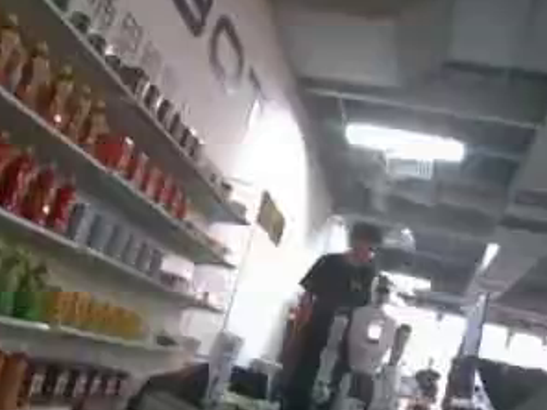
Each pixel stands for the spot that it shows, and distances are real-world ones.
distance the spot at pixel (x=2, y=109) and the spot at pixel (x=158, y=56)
59.8 inches
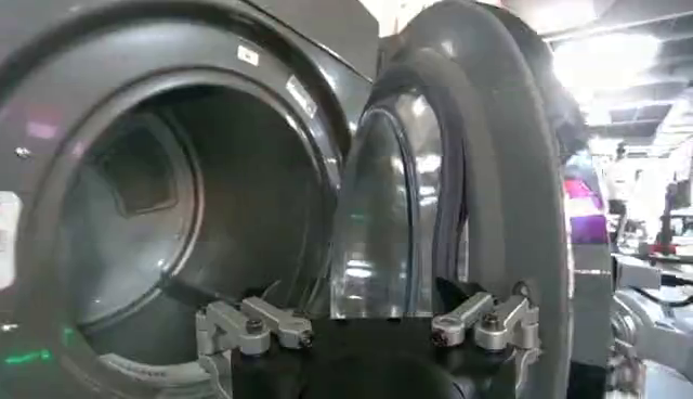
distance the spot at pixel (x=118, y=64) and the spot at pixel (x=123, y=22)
1.7 inches
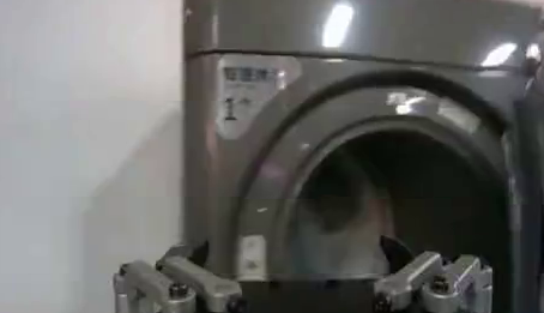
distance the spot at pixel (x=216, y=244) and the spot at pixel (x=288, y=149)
7.0 inches
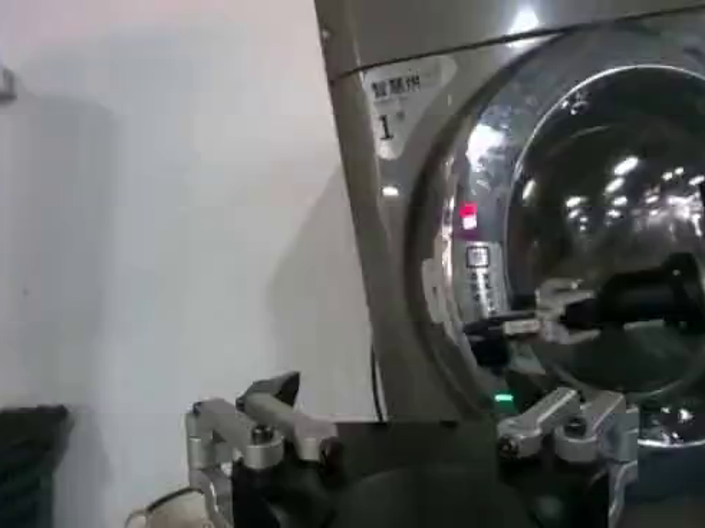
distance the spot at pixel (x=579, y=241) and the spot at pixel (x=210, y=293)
43.7 inches
